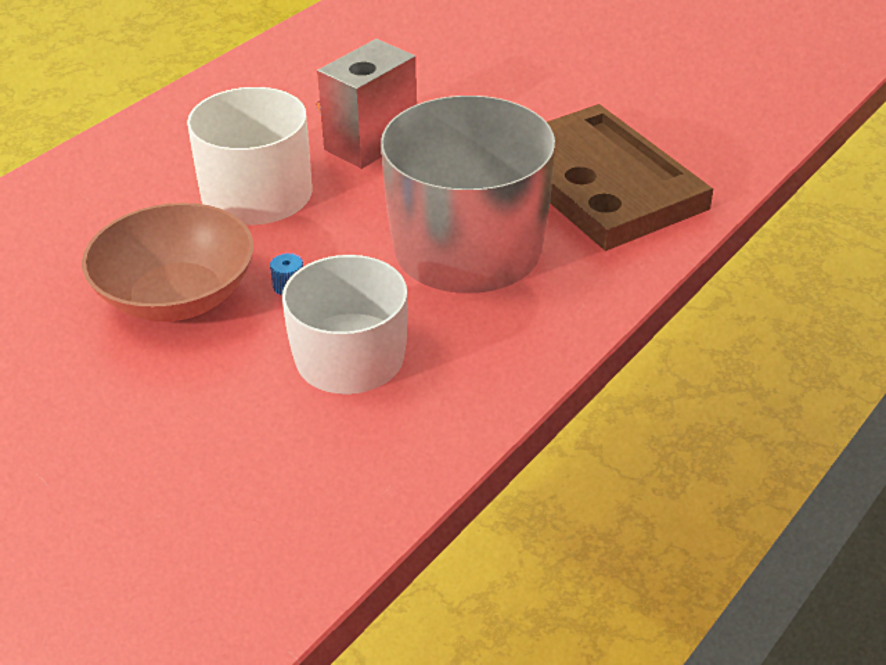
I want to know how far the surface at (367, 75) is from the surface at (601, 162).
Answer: 19.3 cm.
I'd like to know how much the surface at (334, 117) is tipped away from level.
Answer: 90°.
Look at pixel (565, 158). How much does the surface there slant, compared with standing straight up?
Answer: 90°.
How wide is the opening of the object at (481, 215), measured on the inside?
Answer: 11.7 cm.
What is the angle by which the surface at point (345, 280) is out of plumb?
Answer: 2°.
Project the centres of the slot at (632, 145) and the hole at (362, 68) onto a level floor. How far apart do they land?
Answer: 21.3 cm.
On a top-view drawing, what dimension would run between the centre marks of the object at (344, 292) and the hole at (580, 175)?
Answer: 24.6 cm.
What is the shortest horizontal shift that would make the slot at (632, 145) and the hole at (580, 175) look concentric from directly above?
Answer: 6.0 cm.
